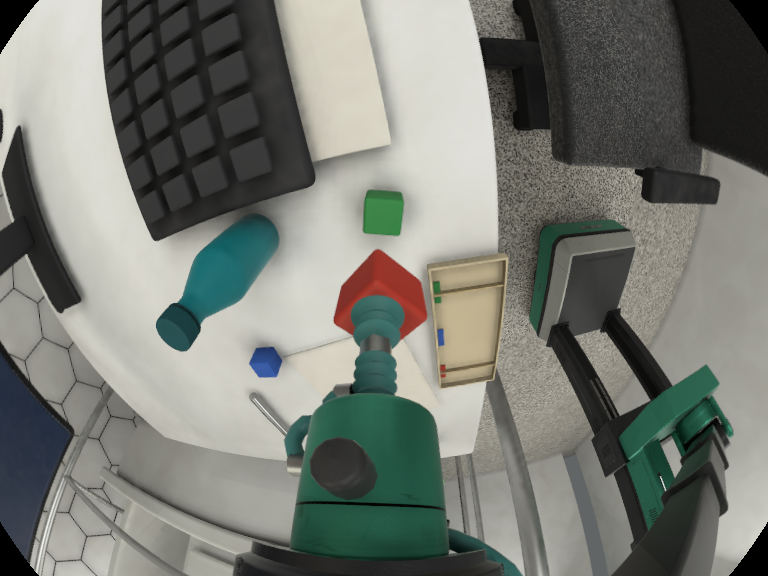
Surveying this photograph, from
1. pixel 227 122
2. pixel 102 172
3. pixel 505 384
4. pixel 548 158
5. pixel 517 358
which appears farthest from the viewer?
pixel 505 384

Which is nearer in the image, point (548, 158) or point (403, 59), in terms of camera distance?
point (403, 59)

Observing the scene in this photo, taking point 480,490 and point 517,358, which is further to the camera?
point 480,490

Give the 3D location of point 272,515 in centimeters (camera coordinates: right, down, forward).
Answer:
(-39.1, 79.7, 65.6)

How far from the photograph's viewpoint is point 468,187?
242mm

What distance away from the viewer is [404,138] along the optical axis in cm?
21.8

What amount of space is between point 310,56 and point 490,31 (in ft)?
3.22

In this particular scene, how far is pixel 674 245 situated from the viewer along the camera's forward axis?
1.03 m

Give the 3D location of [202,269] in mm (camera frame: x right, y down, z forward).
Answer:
(-136, -14, 172)

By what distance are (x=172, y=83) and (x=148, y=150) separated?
2.90 inches

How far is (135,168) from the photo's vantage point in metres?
0.17

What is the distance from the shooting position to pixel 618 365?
167.9cm

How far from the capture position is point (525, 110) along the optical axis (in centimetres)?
70.3

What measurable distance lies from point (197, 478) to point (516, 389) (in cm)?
203.0

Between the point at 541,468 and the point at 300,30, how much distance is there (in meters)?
4.34

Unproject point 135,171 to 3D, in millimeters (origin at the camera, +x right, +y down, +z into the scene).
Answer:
(-250, -117, 173)

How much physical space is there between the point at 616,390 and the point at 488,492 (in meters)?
2.07

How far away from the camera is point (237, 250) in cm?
19.8

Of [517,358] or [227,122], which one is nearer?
[227,122]

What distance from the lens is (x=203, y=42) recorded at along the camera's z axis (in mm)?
118

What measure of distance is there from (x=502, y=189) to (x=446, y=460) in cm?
277.8

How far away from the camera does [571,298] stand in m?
0.97

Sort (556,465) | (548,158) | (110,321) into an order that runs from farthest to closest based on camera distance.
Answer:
1. (556,465)
2. (548,158)
3. (110,321)
